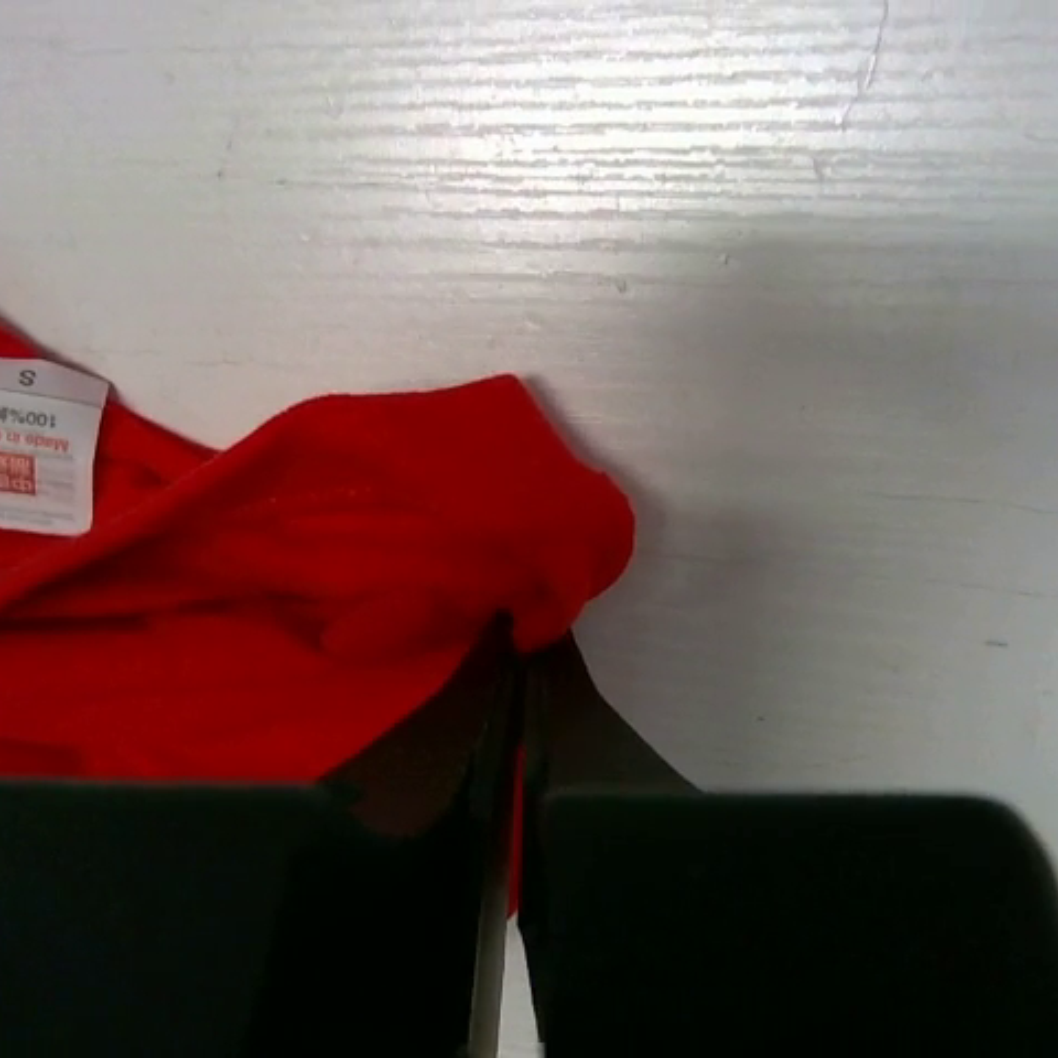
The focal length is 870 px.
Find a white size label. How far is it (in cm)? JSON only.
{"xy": [12, 446], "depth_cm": 14.0}
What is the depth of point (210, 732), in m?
0.155
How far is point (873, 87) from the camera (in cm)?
11.7
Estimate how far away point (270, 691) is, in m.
0.152
